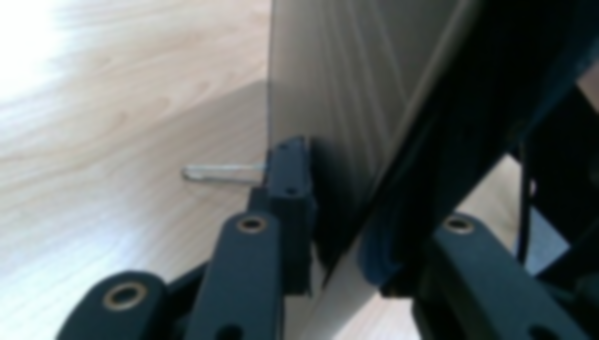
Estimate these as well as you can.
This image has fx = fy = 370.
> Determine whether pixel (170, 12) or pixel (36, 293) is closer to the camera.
Pixel (36, 293) is nearer.
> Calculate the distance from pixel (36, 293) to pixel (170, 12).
Best guess: 31.4 centimetres.
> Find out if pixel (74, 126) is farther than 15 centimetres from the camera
Yes.
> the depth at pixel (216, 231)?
It's 28.5 centimetres away.
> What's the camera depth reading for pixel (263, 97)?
Around 39.2 centimetres.
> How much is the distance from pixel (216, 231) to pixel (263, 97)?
Around 16.8 centimetres, point to point.
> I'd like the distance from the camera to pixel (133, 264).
It's about 24.7 centimetres away.
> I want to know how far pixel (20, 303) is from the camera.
Its depth is about 21.0 centimetres.
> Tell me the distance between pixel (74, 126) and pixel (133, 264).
roughly 12.2 centimetres
